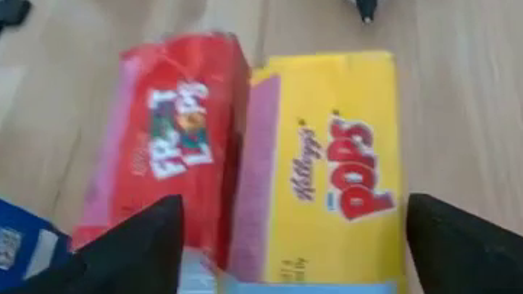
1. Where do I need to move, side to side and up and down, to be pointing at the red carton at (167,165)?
Translate 3.2 cm left and 0.5 cm up.
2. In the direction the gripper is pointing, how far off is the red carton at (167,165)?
Looks like 1.5 cm.
